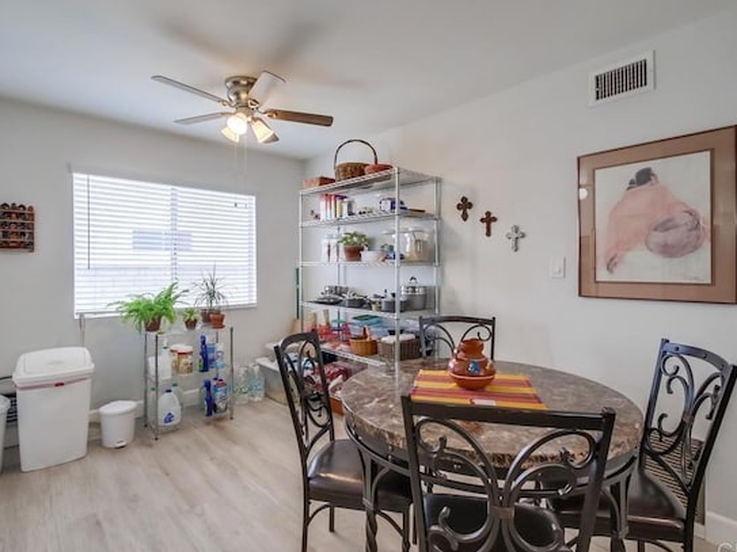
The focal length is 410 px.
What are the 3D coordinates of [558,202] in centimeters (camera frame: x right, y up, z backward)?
(116, 45, -253)

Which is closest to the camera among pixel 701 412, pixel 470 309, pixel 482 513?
pixel 482 513

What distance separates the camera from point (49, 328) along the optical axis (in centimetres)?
312

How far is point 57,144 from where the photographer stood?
10.3 ft

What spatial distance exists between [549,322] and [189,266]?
311cm

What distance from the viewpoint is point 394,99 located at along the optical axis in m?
2.93

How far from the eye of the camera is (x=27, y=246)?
9.88 feet

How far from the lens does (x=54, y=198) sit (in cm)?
313

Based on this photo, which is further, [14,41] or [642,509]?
[14,41]

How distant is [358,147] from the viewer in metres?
3.89

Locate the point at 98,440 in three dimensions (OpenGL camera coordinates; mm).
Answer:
(-2017, -1226, -3093)

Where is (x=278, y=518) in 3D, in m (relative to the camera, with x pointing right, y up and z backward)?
(-0.47, -1.27, -2.17)

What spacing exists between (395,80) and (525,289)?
1.58 m

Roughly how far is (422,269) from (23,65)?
2.90 m

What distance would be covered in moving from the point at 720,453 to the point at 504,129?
2.14 metres

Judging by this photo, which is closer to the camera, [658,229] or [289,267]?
[658,229]

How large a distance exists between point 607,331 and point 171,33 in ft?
9.21

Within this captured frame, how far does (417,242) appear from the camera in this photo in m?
3.11

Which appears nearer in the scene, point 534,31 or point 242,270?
point 534,31

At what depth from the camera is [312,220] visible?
3.93m

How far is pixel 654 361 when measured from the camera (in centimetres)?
215

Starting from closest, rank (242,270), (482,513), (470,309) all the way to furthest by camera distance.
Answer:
1. (482,513)
2. (470,309)
3. (242,270)

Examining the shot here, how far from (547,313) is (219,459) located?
2380 millimetres
